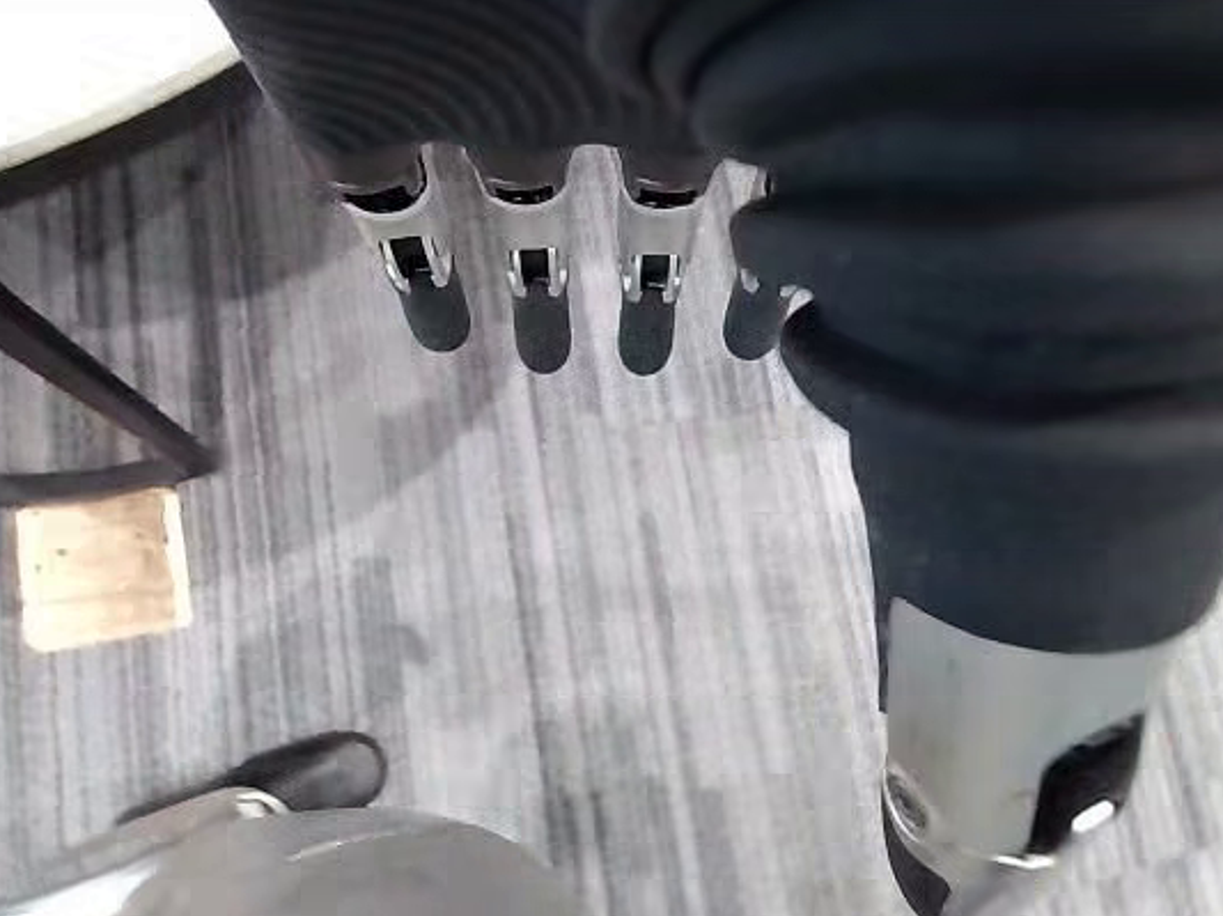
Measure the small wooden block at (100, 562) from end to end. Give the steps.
True size: about 10.3 cm
Edges: (92, 502), (111, 639)
Size in the image = sqrt((111 - 92)^2 + (639 - 502)^2) = 138 px
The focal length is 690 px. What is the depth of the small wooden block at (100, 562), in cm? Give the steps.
Depth = focal length * true size / size in the image = 690 * 10.3 / 138 = 51.5 cm
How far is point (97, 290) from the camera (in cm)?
53.9
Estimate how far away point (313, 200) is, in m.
0.585
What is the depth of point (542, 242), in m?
0.138
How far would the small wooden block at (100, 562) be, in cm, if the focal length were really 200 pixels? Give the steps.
Depth = focal length * true size / size in the image = 200 * 10.3 / 138 = 14.9 cm
